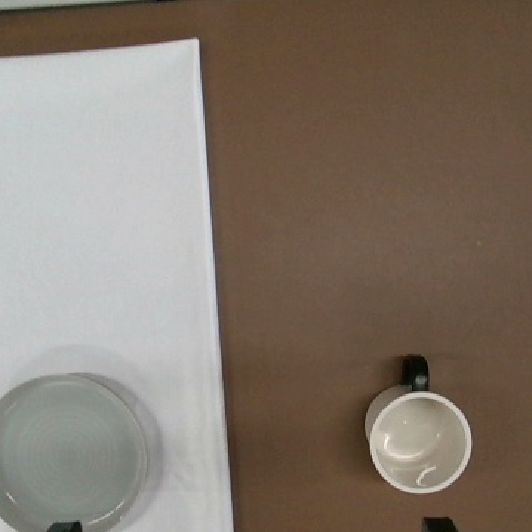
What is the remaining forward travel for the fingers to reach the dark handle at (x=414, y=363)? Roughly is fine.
42 cm

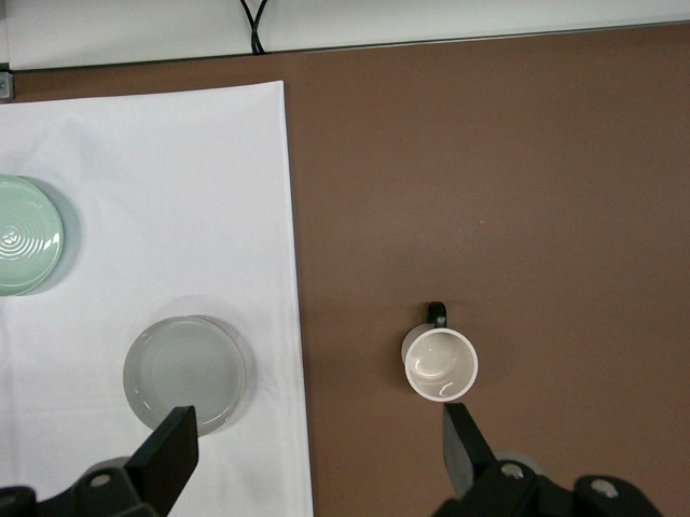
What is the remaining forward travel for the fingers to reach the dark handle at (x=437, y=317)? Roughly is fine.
42 cm

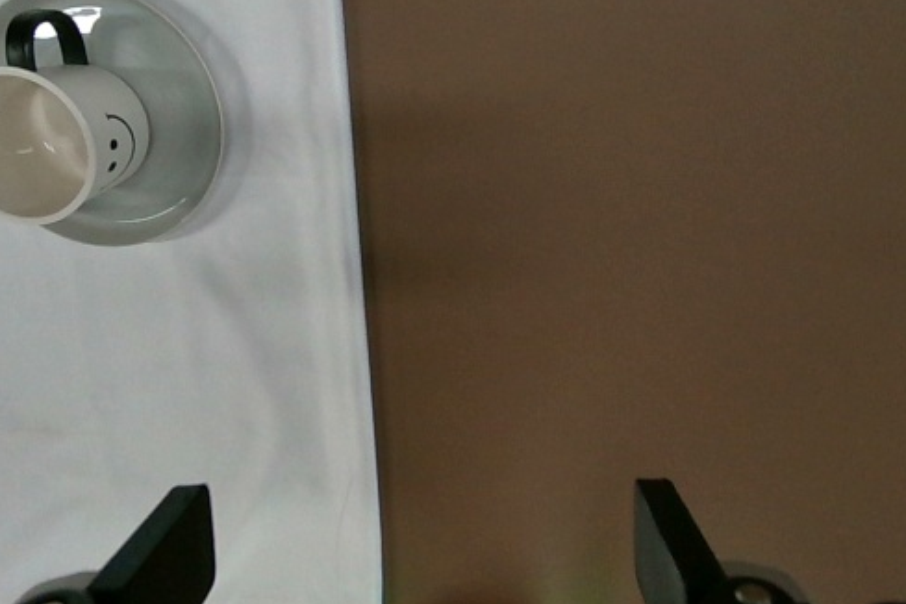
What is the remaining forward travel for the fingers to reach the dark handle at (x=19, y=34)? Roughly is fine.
28 cm

